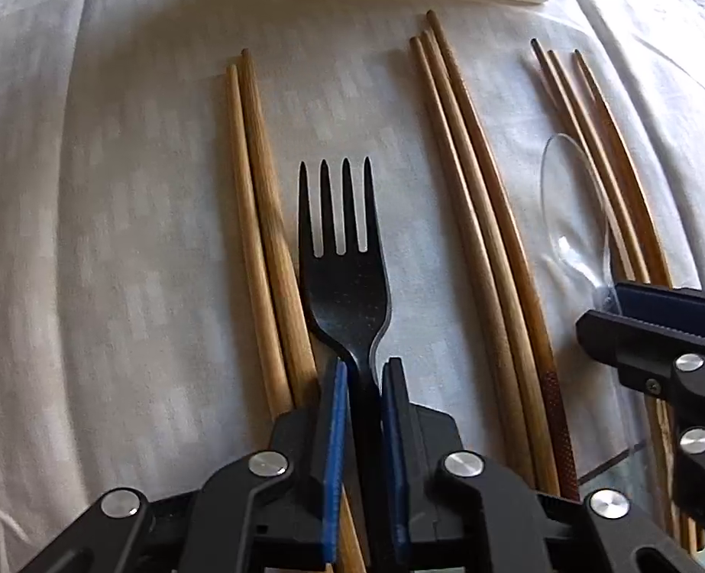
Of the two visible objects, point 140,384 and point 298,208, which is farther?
point 298,208

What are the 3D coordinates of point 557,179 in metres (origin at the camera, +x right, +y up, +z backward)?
(0.075, 0.039, -0.159)

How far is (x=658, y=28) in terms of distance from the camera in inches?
8.04

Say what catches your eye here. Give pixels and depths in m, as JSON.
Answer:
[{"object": "pale woven tablecloth", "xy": [59, 218], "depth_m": 0.128}, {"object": "black fork", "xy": [341, 287], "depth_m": 0.134}, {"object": "long tan chopsticks", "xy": [471, 234], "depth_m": 0.143}]

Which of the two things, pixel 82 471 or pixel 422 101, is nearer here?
pixel 82 471

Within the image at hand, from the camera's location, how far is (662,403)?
138mm

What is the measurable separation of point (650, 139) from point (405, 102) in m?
0.118

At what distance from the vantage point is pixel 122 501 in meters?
0.067

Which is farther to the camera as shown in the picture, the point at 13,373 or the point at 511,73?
the point at 511,73

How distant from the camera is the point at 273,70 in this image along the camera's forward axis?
0.152m

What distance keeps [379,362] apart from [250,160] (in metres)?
0.073

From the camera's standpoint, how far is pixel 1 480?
0.104 metres

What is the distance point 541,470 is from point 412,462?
68mm

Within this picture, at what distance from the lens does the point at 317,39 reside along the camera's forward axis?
15.8cm

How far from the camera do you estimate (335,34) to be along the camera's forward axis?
16.0 cm

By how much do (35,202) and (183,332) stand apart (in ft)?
0.227

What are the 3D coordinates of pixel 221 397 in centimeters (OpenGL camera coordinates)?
(-3.6, -3.1, -12.3)

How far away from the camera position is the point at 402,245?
0.467ft
